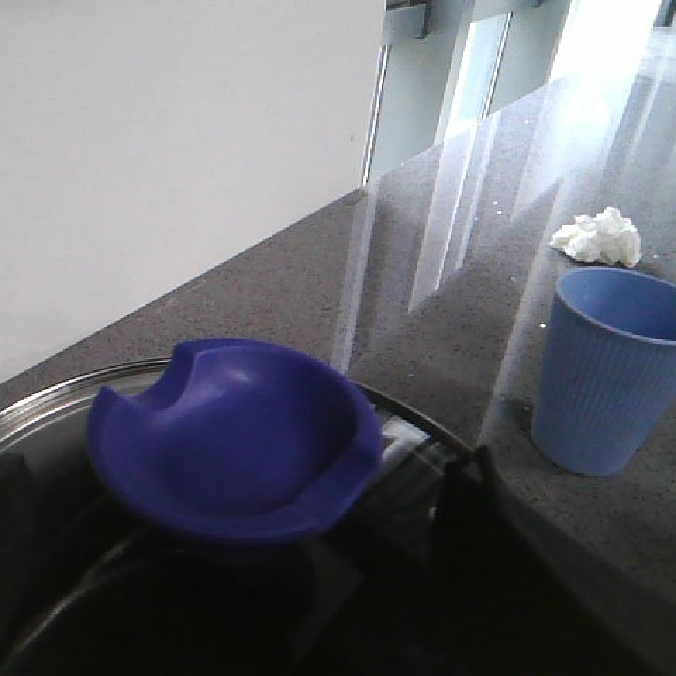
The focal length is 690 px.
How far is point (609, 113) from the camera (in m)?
1.135
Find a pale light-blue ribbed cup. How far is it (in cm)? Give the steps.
Position in the image: (614, 365)
Endpoints: (598, 475), (631, 270)
Size in pixels = √((631 - 598)² + (475 - 270)²) = 208 px
Physical size ≈ 12.2 cm
Depth = focal length · physical size / size in pixels = 690 · 12.2 / 208 = 40.5 cm
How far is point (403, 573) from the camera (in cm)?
18.2
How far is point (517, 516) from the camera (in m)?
0.100
